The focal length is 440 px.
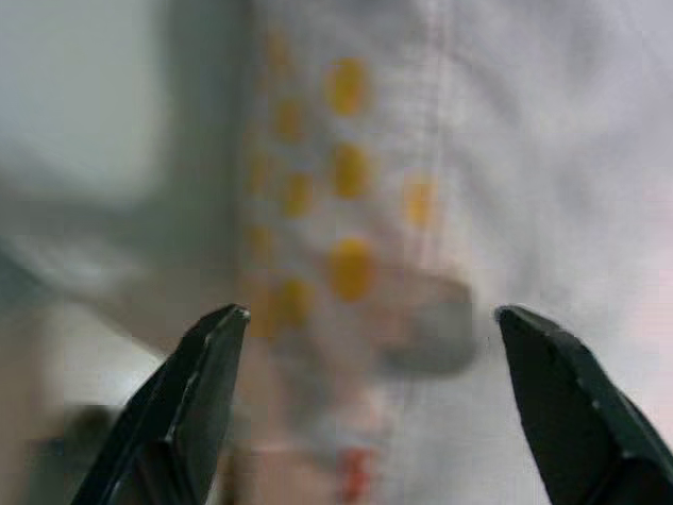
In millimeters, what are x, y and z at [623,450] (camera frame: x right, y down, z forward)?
(44, 31, 67)

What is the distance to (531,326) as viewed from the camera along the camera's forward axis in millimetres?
97

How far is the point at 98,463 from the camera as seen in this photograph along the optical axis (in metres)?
0.07

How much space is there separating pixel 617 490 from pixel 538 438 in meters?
0.02

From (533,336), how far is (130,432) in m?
0.08

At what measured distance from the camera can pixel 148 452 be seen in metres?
0.07

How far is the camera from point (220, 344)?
0.300ft

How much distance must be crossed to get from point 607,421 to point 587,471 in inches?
0.42

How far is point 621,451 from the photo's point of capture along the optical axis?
6.7 centimetres

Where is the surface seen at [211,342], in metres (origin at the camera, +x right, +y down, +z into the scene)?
(-0.025, 0.018, 0.088)

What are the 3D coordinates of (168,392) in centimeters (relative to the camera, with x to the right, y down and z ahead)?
(-2.9, 2.4, 7.5)

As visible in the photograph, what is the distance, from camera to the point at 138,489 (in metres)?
0.07

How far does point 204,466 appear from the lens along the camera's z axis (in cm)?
8.3

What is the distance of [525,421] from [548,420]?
1.0cm

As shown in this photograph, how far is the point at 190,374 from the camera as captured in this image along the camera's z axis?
7.9 centimetres

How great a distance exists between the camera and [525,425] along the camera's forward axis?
0.10m
